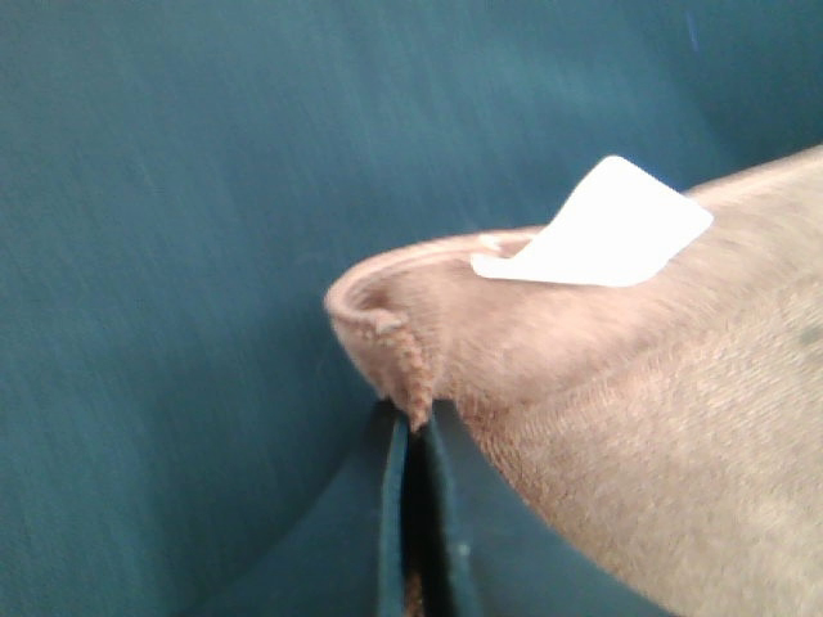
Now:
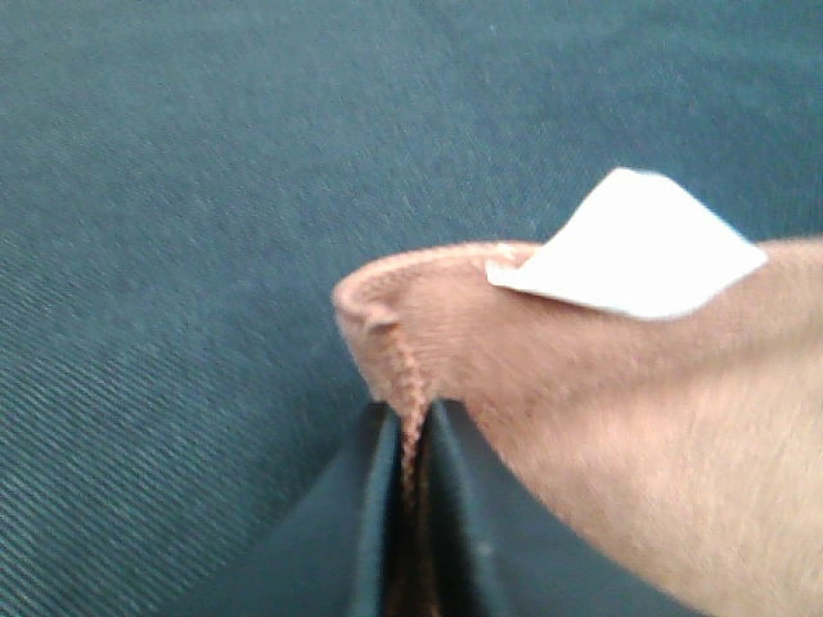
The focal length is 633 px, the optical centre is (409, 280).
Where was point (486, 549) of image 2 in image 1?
on the gripper
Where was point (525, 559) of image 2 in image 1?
on the gripper
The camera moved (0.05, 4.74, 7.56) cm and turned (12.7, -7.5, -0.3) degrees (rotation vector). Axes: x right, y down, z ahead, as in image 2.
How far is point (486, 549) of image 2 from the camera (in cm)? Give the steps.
Match in image 1: it moves with the camera, so can't triangulate
Estimated depth ≈ 7.1 cm
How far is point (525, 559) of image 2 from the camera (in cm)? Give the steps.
Match in image 1: it moves with the camera, so can't triangulate
Estimated depth ≈ 6.9 cm
